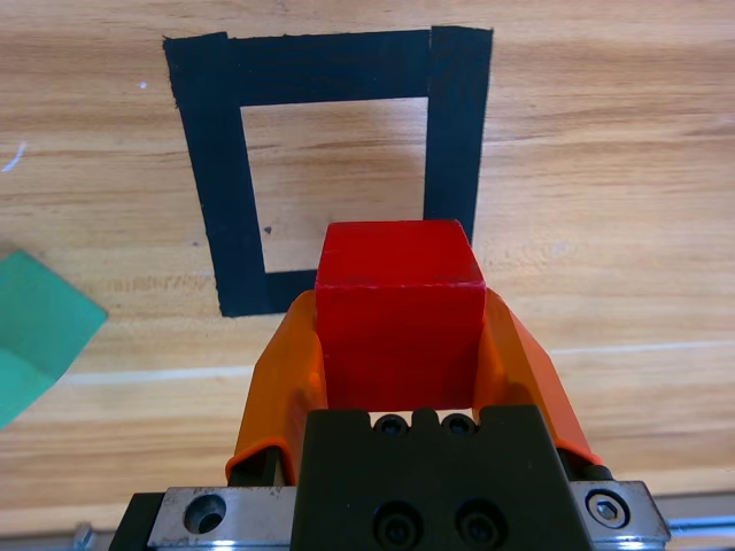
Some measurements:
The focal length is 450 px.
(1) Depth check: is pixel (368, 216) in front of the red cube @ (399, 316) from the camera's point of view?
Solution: no
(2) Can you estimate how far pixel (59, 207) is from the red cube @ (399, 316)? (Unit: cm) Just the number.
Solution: 13.6
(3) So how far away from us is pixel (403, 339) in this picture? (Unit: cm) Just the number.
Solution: 10.8
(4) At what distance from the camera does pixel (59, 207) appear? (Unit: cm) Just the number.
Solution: 16.2
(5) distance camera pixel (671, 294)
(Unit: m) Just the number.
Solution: 0.194
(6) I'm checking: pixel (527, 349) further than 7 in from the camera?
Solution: no
